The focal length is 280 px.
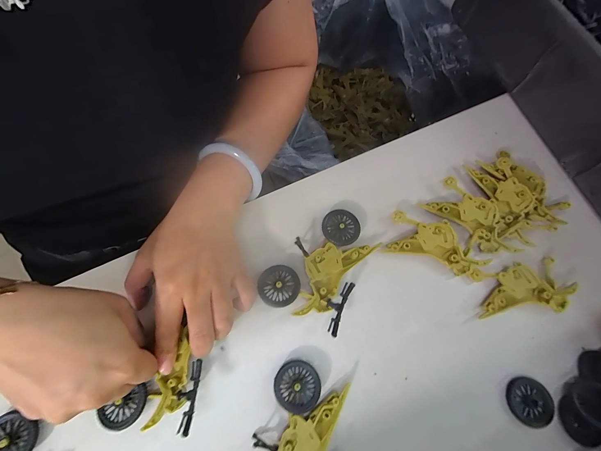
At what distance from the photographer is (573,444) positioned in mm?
230

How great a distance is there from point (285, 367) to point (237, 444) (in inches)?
2.65

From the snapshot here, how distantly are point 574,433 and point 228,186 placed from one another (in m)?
0.363

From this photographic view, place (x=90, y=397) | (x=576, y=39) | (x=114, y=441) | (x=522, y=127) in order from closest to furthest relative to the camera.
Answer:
(x=90, y=397), (x=114, y=441), (x=576, y=39), (x=522, y=127)

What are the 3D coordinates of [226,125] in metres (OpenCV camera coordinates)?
(-0.069, -0.094, 0.261)

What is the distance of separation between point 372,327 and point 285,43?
0.894ft

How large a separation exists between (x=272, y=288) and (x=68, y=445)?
0.192 metres

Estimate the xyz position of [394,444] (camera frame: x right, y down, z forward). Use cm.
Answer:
(7.7, 18.0, 22.9)

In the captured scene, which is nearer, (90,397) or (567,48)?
(90,397)

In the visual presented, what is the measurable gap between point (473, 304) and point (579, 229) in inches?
6.18

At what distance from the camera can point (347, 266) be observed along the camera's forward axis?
0.262 meters

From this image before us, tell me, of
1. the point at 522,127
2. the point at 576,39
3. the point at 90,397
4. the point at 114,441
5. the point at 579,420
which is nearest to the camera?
the point at 90,397

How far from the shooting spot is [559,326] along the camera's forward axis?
261 mm

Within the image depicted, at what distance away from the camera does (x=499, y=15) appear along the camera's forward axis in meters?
0.328

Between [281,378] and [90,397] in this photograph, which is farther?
[281,378]

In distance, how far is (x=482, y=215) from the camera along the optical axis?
0.925 feet

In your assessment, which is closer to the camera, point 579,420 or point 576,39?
point 579,420

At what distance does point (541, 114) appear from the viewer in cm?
31.9

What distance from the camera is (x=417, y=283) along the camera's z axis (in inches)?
10.63

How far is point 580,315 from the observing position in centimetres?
26.6

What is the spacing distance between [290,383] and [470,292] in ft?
0.625

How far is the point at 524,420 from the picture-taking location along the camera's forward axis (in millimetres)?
230

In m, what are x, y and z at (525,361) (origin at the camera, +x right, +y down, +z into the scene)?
(0.204, 0.123, 0.252)
